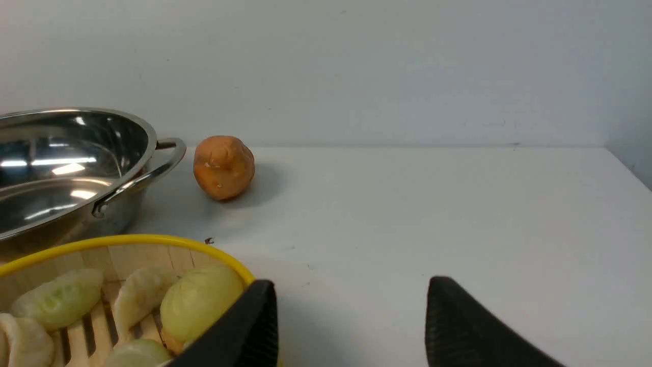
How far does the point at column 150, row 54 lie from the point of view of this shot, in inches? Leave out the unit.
21.5
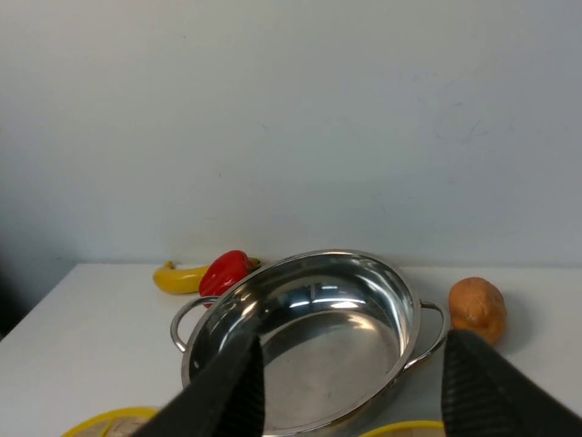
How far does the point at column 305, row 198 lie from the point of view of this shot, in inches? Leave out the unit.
28.8
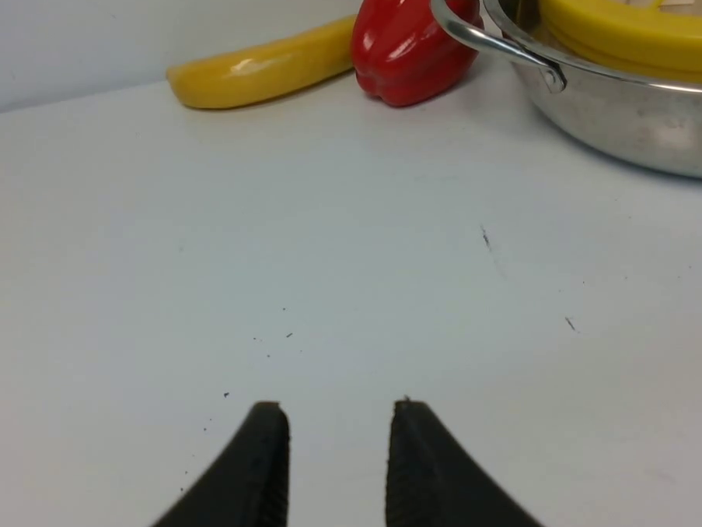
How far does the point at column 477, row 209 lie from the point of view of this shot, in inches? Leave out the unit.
14.7
